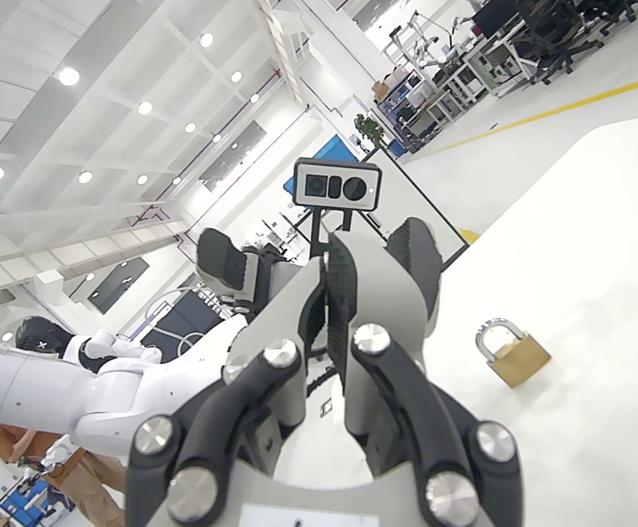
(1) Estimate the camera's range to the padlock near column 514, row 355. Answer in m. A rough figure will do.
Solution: 0.30 meters
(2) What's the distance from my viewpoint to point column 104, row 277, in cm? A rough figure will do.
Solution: 628 centimeters
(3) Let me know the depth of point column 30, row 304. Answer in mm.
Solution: 5106 millimeters
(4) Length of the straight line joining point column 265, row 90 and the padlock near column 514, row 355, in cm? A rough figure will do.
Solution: 667 centimeters
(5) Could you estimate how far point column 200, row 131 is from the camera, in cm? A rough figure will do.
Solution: 611 centimeters
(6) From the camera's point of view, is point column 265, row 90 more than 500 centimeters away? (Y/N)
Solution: Y
